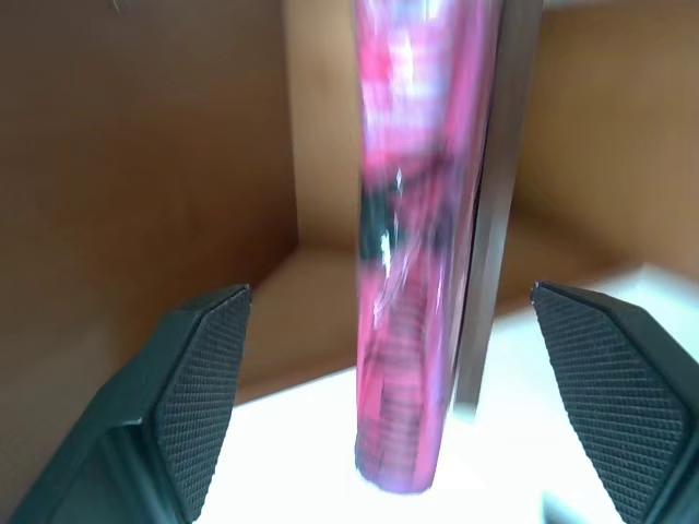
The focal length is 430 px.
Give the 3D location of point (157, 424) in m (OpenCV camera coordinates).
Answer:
(-0.027, 0.023, 0.060)

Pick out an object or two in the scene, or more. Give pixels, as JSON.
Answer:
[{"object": "wooden bookshelf", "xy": [141, 164]}, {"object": "pink book", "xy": [421, 250]}]

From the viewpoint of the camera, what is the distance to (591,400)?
3.15 inches

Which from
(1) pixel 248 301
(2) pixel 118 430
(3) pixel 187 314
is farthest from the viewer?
(1) pixel 248 301

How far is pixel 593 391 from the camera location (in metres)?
0.080

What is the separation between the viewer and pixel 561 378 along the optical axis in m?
0.093

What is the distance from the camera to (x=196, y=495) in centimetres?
7.1

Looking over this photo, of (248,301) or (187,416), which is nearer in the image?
(187,416)

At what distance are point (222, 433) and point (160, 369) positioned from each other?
0.98 inches

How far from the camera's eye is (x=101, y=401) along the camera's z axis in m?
0.062

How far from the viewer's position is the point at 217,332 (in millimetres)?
83

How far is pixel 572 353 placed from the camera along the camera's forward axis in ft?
0.289

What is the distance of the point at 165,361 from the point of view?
67mm

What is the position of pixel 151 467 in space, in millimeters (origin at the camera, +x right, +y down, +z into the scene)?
(-28, 29, 61)

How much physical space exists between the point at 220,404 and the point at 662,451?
7.4 cm

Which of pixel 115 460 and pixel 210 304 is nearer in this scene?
pixel 115 460
